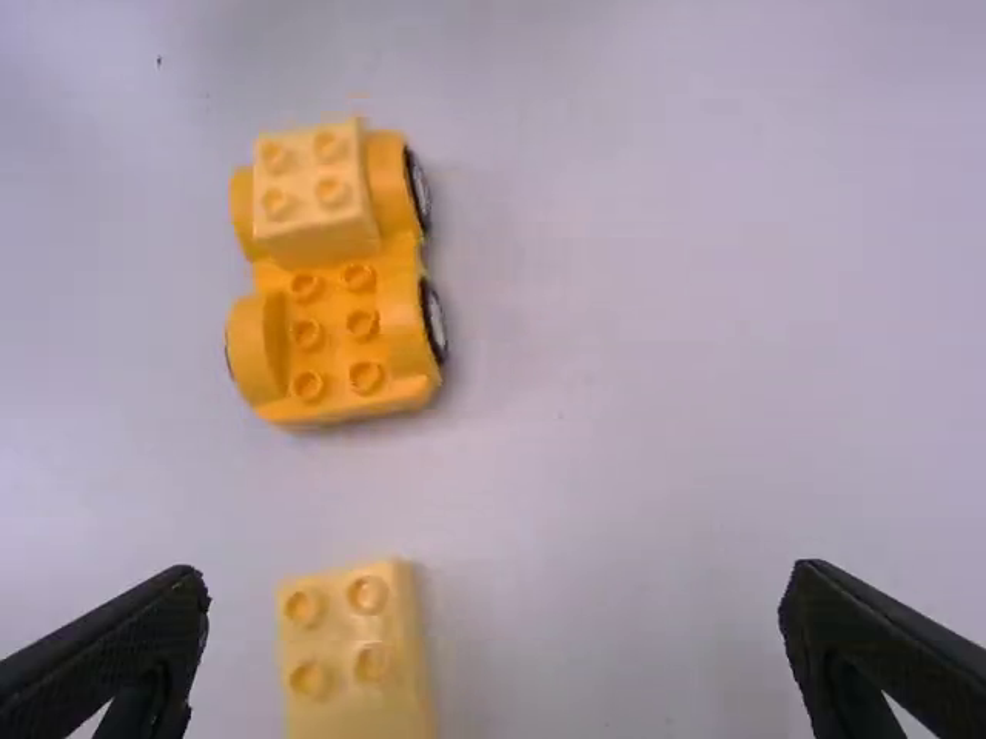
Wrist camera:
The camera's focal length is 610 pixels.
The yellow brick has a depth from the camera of 147 millimetres.
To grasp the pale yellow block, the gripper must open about 34 millimetres.
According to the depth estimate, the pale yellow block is 172 millimetres from the camera.
